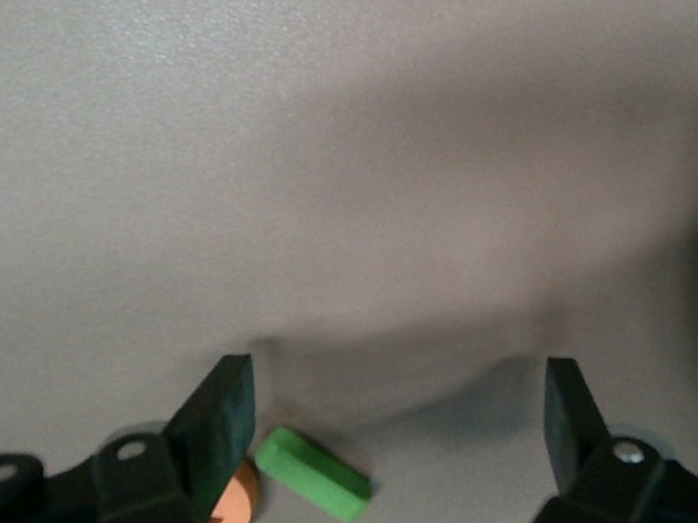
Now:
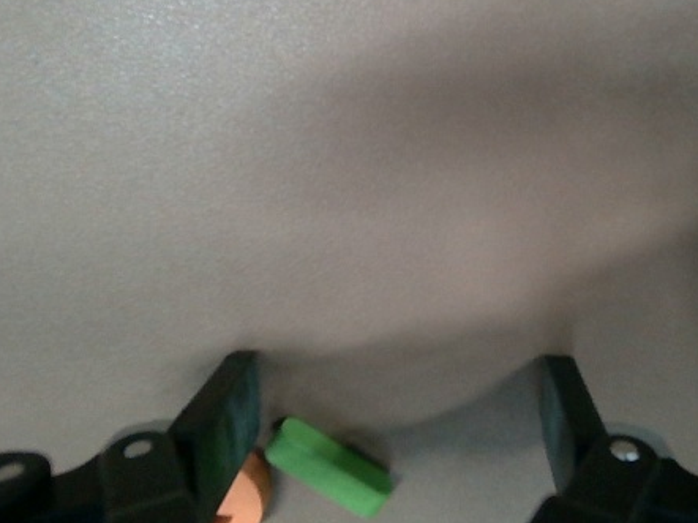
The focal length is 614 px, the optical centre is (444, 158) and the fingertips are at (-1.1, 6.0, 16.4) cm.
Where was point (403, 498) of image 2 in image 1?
[382, 503]
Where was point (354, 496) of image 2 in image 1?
[336, 502]
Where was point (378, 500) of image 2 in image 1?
[358, 505]
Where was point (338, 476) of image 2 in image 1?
[323, 482]
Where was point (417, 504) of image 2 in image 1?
[396, 509]
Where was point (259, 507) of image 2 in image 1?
[248, 511]
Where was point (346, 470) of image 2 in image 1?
[330, 477]
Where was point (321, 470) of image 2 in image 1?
[307, 477]
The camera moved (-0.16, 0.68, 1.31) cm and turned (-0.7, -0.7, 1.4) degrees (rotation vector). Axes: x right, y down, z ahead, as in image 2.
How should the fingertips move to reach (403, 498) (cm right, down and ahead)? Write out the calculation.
Match in image 1: (382, 503)
Lens distortion: small
With the camera's turn undone = (382, 503) rotated by (0.7, 0.7, -1.4) degrees = (398, 494)
Parallax in x = 398 - 403 = -5 px, too small to triangulate
Estimated depth: about 15.7 cm
Right of the camera = (x - centre x) * depth / focal length = (403 - 444) * 15.7 / 614 = -1.0 cm
Down from the camera = (y - centre y) * depth / focal length = (498 - 158) * 15.7 / 614 = 8.7 cm
Offset = (right, down, depth) - fingertips = (-1.0, 8.7, 15.7) - (-1.1, 6.0, 16.4) = (0.1, 2.7, -0.7) cm
If I closed now, would that point be between the fingertips? no
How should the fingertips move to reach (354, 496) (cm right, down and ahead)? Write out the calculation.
Match in image 1: (336, 502)
Lens distortion: small
With the camera's turn undone = (336, 502) rotated by (0.7, 0.7, -1.4) degrees = (353, 494)
Parallax in y = 494 - 496 = -2 px, too small to triangulate
Estimated depth: about 14.8 cm
Right of the camera = (x - centre x) * depth / focal length = (354 - 444) * 14.8 / 614 = -2.2 cm
Down from the camera = (y - centre y) * depth / focal length = (496 - 158) * 14.8 / 614 = 8.1 cm
Offset = (right, down, depth) - fingertips = (-2.2, 8.1, 14.8) - (-1.1, 6.0, 16.4) = (-1.1, 2.1, -1.6) cm
If I closed now, would that point be between the fingertips? no
